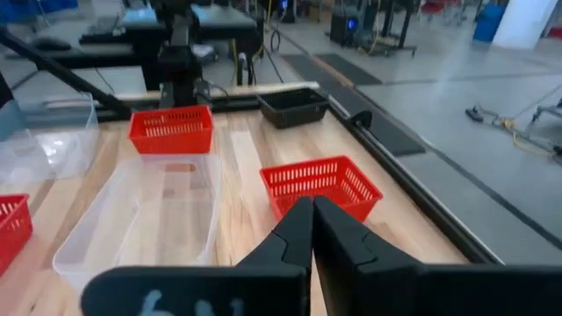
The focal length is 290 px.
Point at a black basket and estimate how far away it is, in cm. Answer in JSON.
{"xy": [299, 110], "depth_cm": 65.7}
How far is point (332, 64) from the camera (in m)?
4.00
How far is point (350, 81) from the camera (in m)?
3.46
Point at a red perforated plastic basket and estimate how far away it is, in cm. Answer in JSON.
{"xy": [16, 228], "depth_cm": 35.4}
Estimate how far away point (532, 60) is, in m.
4.36
